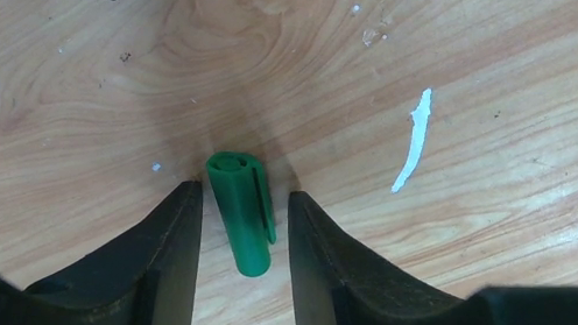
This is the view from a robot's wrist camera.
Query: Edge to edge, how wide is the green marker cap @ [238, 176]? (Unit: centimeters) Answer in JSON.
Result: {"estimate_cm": 1.5}
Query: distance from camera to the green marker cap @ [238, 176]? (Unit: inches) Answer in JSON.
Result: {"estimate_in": 5.4}
